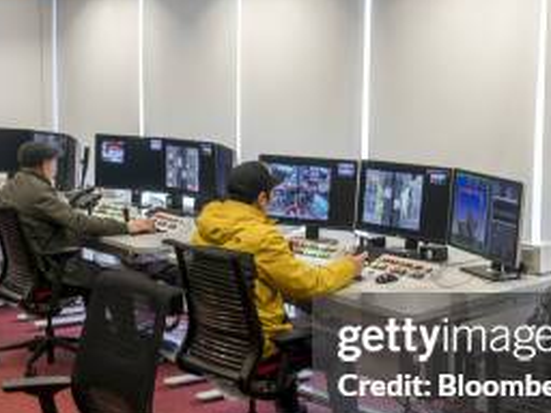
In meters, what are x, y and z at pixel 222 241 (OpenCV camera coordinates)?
(-0.22, 0.15, 4.30)

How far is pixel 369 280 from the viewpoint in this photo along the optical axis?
461 cm

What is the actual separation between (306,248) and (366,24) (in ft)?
7.53

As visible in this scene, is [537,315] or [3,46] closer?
[537,315]

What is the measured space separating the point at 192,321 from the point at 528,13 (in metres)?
2.99

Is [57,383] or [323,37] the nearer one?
[57,383]

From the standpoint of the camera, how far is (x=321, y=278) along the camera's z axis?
4274 mm

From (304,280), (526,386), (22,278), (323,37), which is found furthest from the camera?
(323,37)

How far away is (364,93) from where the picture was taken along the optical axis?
706 centimetres

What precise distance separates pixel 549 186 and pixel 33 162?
3.00 metres

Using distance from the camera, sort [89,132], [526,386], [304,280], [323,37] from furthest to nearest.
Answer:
[89,132], [323,37], [304,280], [526,386]

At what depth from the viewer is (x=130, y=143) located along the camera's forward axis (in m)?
6.78

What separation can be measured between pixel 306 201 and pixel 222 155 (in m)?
0.90

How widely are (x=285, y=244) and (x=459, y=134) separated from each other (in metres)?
2.56

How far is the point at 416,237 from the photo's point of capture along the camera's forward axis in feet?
16.6

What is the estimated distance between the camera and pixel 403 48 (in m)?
6.77

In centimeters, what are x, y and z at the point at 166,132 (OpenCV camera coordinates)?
(-93, -64, 871)

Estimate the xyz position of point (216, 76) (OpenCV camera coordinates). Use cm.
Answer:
(-48, -104, 819)

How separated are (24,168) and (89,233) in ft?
1.80

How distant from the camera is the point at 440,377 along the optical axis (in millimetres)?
4466

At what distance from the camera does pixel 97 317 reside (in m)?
3.19

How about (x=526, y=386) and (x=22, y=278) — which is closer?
(x=526, y=386)

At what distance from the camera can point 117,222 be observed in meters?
5.83
